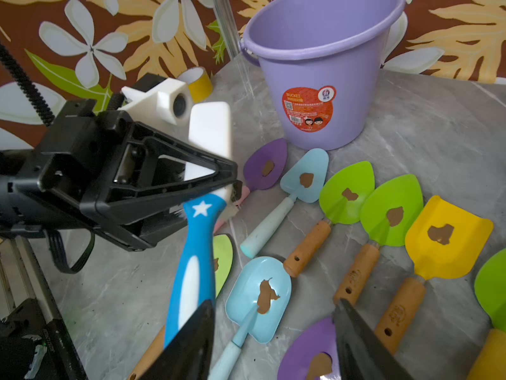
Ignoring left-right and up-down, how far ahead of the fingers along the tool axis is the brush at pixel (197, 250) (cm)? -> 3.1 centimeters
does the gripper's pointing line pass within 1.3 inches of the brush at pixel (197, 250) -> no
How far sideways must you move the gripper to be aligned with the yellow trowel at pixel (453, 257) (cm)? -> 20.8 centimeters to the right
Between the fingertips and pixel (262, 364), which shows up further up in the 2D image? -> the fingertips
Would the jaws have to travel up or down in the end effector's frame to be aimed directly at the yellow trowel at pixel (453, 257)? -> down
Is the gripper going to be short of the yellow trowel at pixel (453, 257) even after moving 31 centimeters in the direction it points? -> no
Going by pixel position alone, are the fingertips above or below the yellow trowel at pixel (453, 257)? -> below
